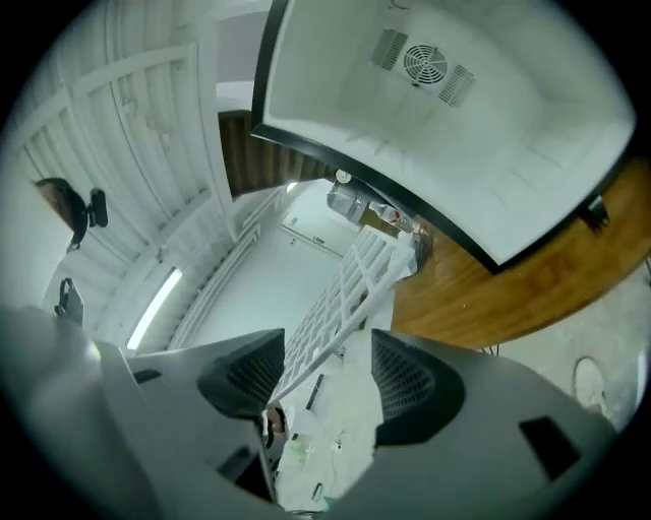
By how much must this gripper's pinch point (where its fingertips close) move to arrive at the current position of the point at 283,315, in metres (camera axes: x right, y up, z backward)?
(-0.819, -1.048, -2.798)

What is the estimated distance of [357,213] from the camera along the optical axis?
239.7cm

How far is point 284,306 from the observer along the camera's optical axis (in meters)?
2.998

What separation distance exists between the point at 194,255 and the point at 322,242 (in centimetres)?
283.1

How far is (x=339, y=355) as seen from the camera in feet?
7.686

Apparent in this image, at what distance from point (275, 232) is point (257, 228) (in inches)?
23.40

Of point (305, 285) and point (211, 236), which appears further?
point (305, 285)

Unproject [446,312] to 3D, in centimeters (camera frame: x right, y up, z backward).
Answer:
(28.0, -12.2, -29.3)

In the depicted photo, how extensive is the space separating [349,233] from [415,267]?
155.81 inches

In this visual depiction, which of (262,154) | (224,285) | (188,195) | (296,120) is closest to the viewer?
(296,120)

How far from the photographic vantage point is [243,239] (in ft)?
9.603

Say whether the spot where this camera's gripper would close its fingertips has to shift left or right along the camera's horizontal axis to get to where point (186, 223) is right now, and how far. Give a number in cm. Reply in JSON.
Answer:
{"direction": "left", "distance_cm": 173.4}

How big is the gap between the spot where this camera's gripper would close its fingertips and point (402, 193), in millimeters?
188

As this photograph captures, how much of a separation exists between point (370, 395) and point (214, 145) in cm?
316.6

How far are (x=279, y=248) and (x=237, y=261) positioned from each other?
1005 mm

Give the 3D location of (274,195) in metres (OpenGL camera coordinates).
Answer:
(-1.182, 1.503, -3.337)

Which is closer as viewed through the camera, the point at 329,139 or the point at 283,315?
the point at 329,139

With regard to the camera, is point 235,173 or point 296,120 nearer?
point 296,120

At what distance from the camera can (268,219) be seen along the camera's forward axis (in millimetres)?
3883

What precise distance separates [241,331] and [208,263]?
1453 mm

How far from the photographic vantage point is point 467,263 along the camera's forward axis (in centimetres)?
28.9

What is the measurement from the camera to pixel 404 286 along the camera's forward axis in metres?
0.518

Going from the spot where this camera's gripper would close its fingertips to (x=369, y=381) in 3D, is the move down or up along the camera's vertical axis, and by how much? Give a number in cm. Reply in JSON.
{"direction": "down", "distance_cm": 125.3}

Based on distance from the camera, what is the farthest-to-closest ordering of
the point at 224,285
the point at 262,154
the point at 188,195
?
the point at 224,285, the point at 262,154, the point at 188,195

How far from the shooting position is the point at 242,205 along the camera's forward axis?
249.0 cm

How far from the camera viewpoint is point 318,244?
3.915 m

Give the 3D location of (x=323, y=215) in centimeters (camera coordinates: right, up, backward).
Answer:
(-3.0, 129.5, -440.7)
